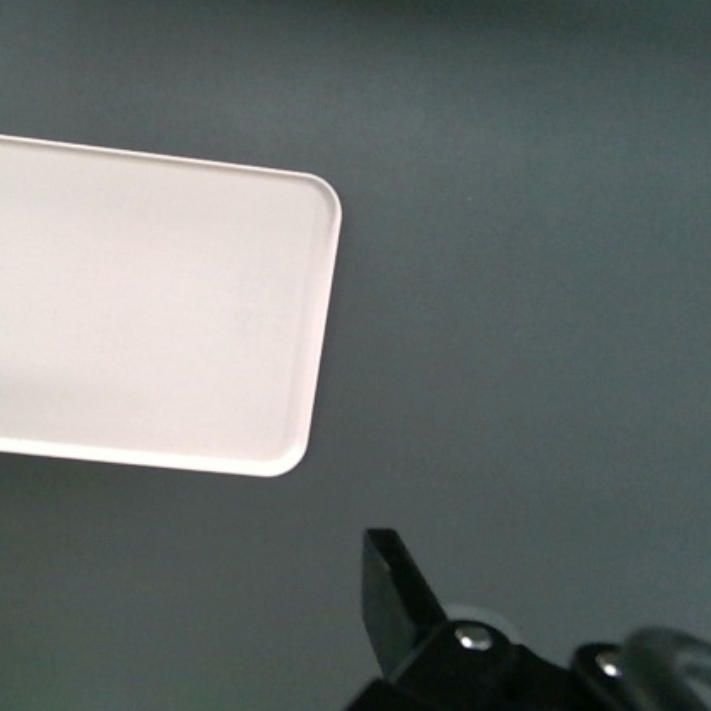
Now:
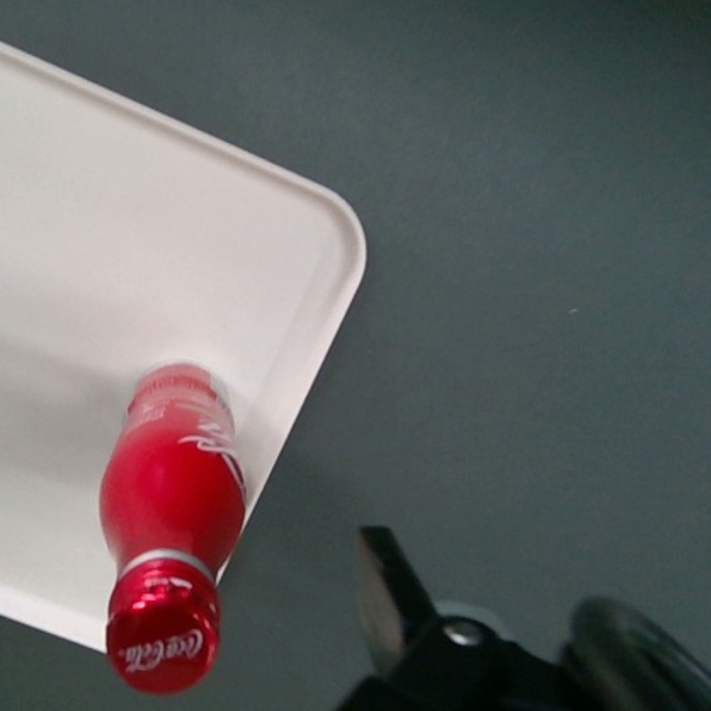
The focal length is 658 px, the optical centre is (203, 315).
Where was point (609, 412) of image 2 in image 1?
[494, 259]
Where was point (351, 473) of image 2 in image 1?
[359, 336]
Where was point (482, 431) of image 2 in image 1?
[425, 291]
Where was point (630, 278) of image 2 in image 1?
[480, 182]
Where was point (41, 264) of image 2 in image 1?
[158, 272]
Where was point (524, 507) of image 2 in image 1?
[463, 327]
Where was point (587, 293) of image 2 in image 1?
[459, 197]
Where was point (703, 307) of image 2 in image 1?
[527, 185]
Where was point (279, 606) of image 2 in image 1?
[342, 424]
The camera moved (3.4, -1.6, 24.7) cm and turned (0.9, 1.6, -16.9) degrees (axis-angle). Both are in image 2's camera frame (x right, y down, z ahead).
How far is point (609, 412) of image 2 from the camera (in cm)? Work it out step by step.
Same point in image 1: (494, 259)
Lens distortion: small
Without the rotation = (494, 259) rotated by (-0.9, -1.6, 16.9) degrees = (475, 353)
Shift in x = 475 - 609 = -134 px
Pixels from centre = 475 - 203 = 272 px
Depth = (focal length × move right - pixels from centre × move ahead) / shift = (658 × 3.4 - 272 × 24.7) / (-134) = (2237.2 - 6718.4) / (-134) = -4481.2 / (-134) = 33.4 cm
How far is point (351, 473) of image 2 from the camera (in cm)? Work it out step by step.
Same point in image 1: (359, 336)
Lens distortion: small
Without the rotation = (359, 336) rotated by (-0.9, -1.6, 16.9) degrees = (326, 388)
Shift in y = 388 - 473 = -85 px
Pixels from centre = 388 - 315 = 73 px
Depth = (focal length × move down - pixels from centre × move ahead) / shift = (658 × (-1.6) - 73 × 24.7) / (-85) = (-1052.8 - 1803.1) / (-85) = -2855.9 / (-85) = 33.6 cm
